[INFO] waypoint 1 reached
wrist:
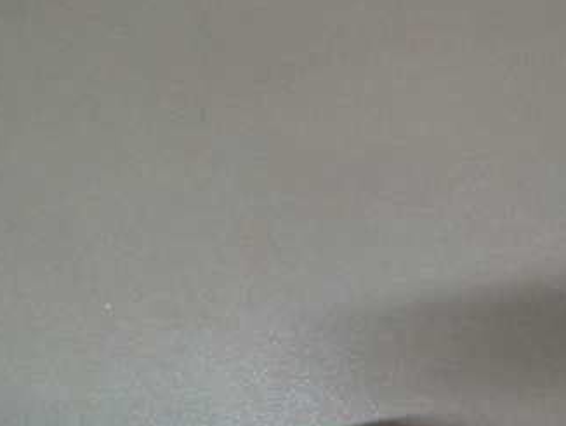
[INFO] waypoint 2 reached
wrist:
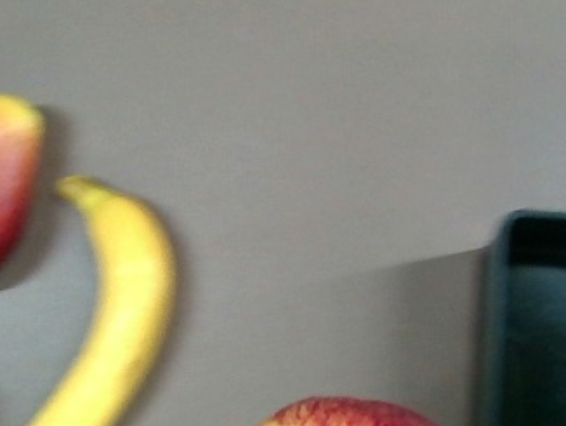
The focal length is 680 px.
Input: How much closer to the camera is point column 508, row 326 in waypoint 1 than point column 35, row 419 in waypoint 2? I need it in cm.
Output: 22.6 cm
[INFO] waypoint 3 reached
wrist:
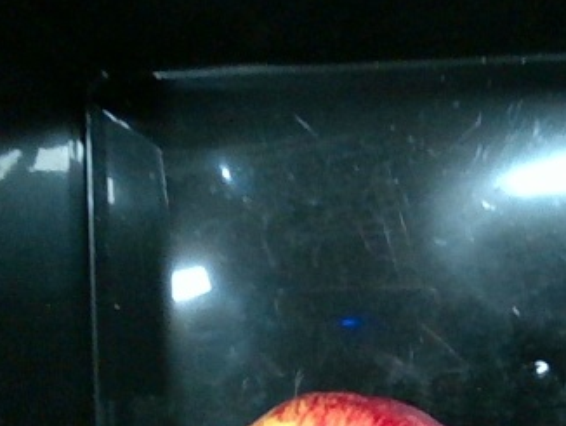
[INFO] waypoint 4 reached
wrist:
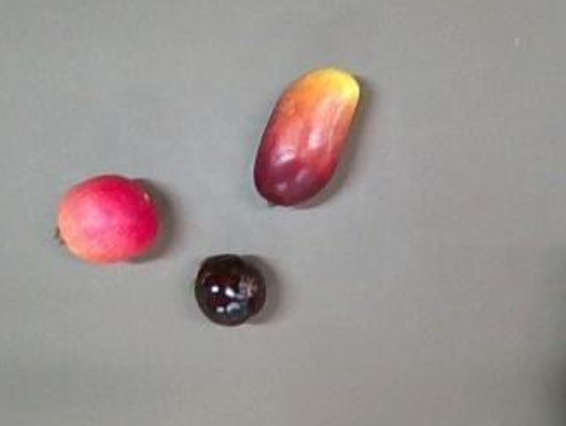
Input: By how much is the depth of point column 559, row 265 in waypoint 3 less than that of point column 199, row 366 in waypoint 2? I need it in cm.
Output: 22.1 cm
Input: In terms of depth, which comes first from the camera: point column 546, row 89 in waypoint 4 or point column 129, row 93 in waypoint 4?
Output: point column 546, row 89 in waypoint 4
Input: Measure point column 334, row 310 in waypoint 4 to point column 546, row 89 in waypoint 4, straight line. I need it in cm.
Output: 25.9 cm
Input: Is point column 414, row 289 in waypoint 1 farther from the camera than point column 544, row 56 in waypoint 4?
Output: nope
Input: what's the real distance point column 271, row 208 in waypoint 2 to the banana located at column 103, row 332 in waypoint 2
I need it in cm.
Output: 12.7 cm
